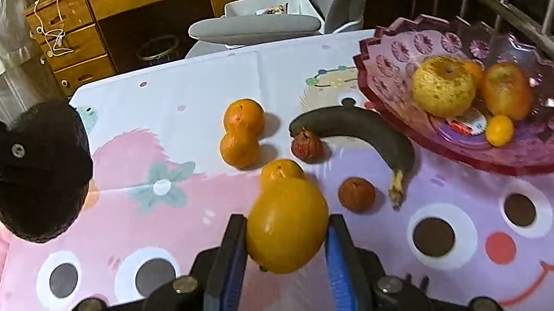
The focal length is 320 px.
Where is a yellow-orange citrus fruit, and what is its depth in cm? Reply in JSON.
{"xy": [288, 225], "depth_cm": 10.7}
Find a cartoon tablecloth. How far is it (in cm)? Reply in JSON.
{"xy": [469, 293], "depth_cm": 20.5}
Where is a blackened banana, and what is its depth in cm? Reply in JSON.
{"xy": [364, 132], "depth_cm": 32.1}
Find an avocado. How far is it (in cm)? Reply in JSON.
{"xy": [45, 217], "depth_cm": 10.6}
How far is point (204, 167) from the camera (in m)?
0.332
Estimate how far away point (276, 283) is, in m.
0.237
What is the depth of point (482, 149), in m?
0.298
